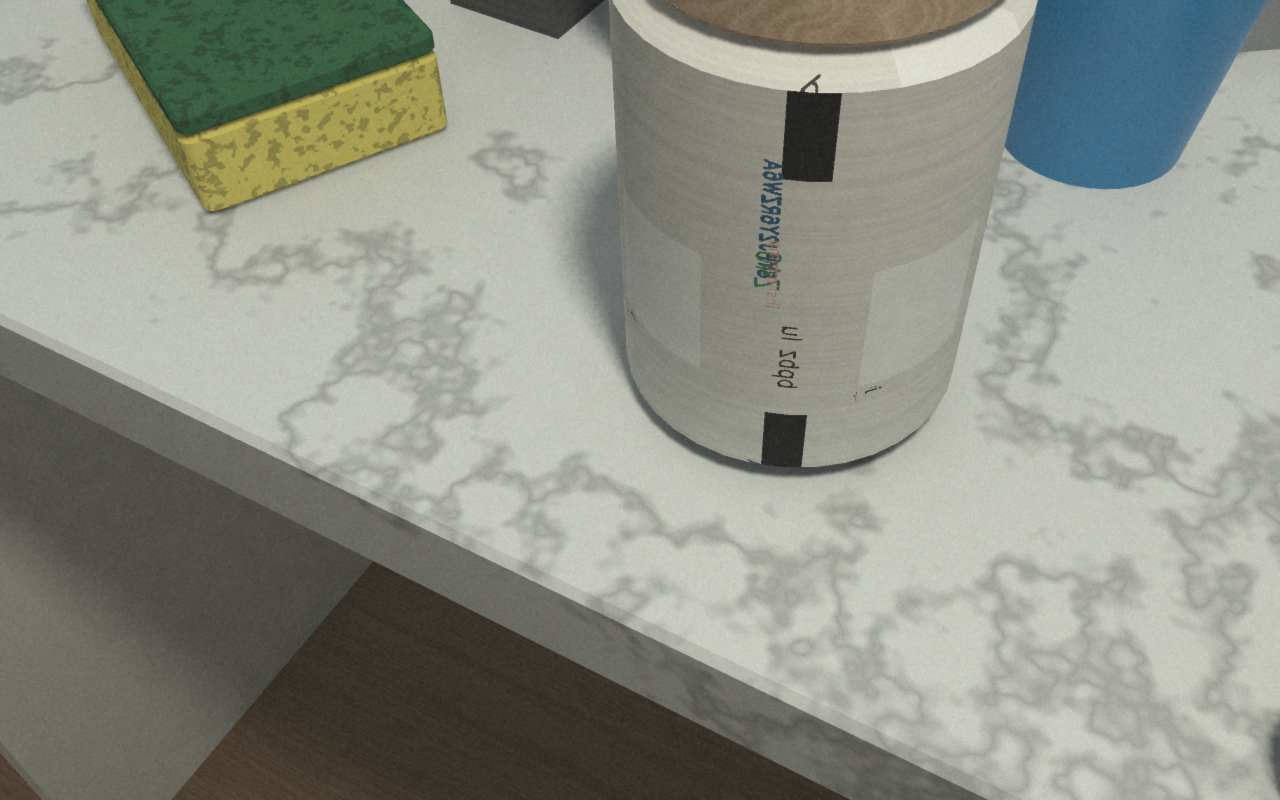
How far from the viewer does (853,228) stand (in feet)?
0.722

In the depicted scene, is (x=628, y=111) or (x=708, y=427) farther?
(x=708, y=427)

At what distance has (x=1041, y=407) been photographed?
0.287 metres

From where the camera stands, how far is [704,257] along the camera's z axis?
23.3cm

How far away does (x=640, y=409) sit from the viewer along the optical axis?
0.290 meters

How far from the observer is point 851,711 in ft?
0.778

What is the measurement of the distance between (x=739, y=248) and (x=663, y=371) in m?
0.047

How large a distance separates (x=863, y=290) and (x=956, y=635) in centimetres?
7.2

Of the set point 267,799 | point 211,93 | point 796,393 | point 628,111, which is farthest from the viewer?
point 267,799

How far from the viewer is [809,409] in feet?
0.838

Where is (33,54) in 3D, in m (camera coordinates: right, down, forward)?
(-0.193, -0.110, 0.398)

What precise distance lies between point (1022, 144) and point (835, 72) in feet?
0.531

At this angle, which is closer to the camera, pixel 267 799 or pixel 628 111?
pixel 628 111

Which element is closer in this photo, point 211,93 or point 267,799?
point 211,93

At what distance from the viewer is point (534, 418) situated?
0.289 m

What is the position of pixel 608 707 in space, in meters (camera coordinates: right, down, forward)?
(-0.024, 0.237, 0.964)

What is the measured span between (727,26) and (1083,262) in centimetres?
15.7

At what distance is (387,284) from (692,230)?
4.60 inches

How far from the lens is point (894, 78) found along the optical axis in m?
0.199

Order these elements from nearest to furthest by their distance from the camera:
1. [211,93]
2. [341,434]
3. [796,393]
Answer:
[796,393]
[341,434]
[211,93]

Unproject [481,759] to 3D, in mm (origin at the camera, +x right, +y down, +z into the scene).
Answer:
(-119, 270, 938)

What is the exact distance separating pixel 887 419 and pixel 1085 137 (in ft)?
0.375

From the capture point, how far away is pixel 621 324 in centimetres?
30.9
